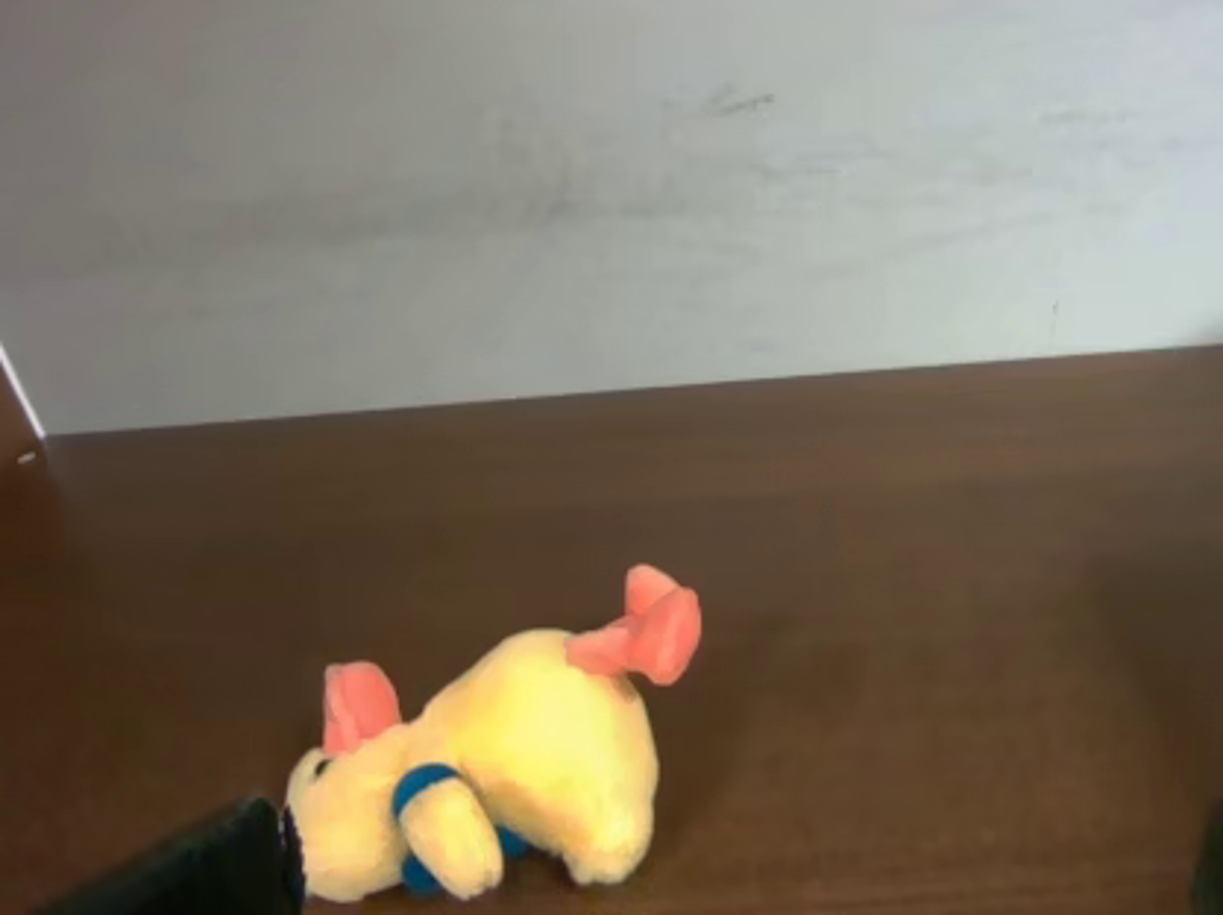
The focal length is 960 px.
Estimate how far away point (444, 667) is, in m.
0.397
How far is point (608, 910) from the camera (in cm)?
28.6
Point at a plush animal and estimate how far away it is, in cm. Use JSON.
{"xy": [520, 769], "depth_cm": 28.3}
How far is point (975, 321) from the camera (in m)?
0.599
